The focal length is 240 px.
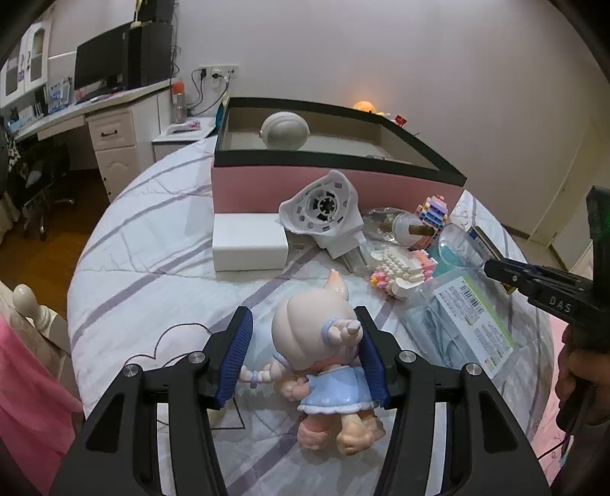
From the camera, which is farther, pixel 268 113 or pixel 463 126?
pixel 463 126

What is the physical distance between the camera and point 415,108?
1.174 meters

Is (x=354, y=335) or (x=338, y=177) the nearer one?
(x=354, y=335)

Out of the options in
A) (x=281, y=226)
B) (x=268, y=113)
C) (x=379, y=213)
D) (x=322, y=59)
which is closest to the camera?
(x=281, y=226)

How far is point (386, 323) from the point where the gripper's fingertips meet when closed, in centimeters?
6.1

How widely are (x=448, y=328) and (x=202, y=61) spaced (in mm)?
1578

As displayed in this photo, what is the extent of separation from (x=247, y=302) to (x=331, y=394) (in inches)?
3.11

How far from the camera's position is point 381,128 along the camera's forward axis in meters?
0.381

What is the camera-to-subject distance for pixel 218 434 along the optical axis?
0.269ft

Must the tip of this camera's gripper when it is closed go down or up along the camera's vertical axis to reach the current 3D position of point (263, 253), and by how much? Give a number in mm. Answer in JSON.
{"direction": "up", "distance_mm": 33}

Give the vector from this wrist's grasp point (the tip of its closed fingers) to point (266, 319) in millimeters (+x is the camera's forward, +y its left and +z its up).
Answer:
(2, 19, -5)

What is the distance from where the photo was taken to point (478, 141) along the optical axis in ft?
4.140

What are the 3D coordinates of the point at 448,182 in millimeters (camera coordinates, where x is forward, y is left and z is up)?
(223, -172, 79)

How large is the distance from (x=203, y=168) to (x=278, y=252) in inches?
6.44

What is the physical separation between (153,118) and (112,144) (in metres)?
0.250

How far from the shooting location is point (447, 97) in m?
1.077

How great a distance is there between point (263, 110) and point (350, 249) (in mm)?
294

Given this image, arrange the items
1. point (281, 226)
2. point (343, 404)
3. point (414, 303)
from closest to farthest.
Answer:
point (343, 404) < point (414, 303) < point (281, 226)

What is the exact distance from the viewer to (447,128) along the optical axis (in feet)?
4.064

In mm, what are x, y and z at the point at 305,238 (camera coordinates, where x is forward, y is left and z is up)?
(186, -5, 10)

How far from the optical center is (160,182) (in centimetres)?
21.1

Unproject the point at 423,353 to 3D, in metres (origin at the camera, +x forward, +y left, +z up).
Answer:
(0.128, -0.081, -0.067)

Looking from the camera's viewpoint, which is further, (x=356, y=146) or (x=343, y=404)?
(x=356, y=146)

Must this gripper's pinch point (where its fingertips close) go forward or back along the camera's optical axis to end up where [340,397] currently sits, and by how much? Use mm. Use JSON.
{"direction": "back", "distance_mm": 56}

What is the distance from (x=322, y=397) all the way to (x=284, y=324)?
34 millimetres

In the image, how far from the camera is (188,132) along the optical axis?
1026 millimetres

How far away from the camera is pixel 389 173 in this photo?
7.80 inches
